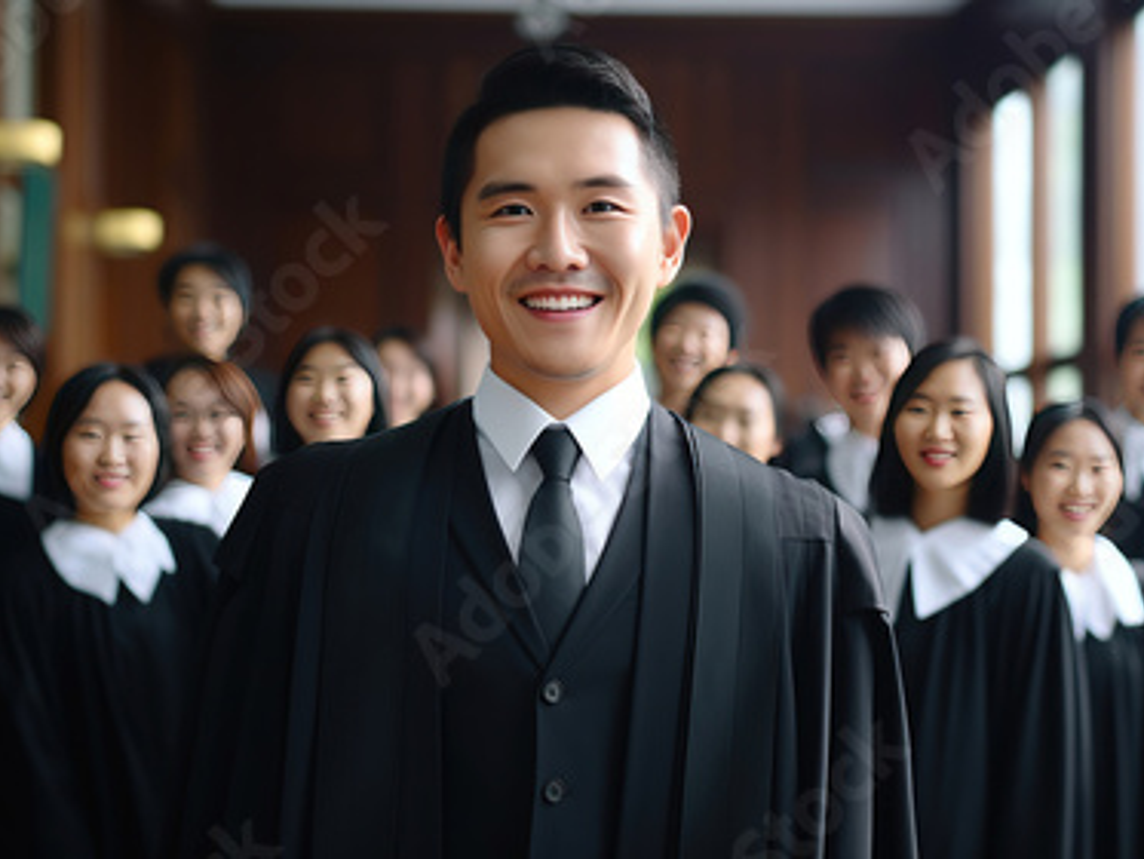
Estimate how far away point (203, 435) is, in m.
2.45
